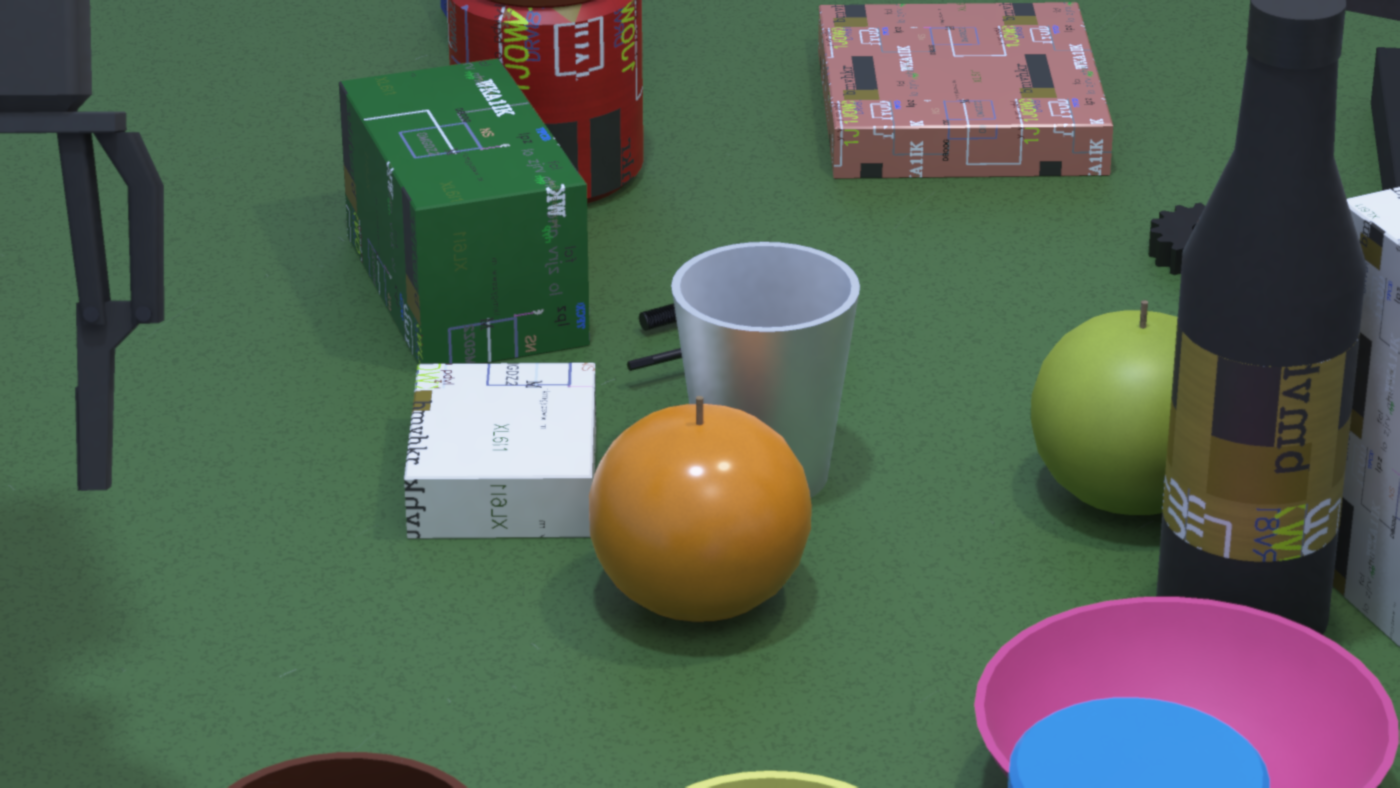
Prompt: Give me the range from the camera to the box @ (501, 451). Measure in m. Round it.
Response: It's about 1.3 m away.

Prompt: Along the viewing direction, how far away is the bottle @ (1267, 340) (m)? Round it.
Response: Looks like 1.1 m.

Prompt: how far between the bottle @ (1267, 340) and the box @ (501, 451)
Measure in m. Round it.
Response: Estimated: 0.3 m.

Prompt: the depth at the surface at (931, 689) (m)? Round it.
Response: The surface at (931, 689) sits about 1.2 m away.

